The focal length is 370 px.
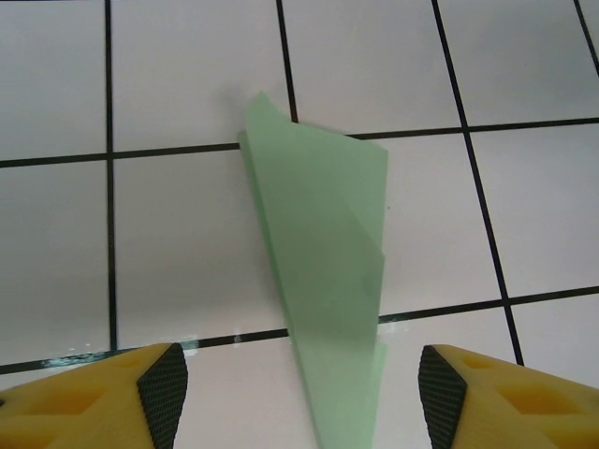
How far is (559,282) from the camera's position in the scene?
0.201 m

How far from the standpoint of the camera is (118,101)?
0.200 metres

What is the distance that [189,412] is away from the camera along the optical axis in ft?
0.558

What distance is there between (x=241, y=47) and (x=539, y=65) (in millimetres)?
186

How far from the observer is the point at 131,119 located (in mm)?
199

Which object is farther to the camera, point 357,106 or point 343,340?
point 357,106

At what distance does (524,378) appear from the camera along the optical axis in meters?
0.072

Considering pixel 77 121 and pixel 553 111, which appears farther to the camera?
pixel 553 111

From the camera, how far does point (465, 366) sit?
0.077 m

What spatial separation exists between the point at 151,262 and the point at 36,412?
0.125 metres

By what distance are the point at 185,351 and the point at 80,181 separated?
102mm

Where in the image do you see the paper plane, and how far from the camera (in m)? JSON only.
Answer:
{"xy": [323, 281], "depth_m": 0.189}

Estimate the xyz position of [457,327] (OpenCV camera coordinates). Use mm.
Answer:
(82, 52, 190)

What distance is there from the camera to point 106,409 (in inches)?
2.43

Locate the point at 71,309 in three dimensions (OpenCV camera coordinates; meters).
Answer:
(-0.108, 0.039, 0.175)

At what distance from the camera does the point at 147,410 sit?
0.074 m

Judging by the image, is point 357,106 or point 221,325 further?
point 357,106

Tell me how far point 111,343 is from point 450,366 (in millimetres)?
156
